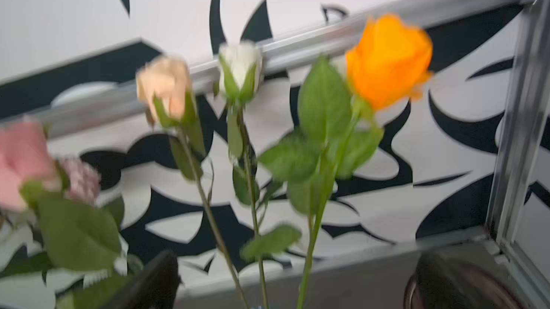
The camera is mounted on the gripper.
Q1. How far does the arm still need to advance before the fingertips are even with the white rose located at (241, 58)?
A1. Approximately 18 centimetres.

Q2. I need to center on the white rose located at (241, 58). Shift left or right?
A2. Left.

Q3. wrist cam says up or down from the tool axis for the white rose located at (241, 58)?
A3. Up.

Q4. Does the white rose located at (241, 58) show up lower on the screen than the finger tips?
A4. No.

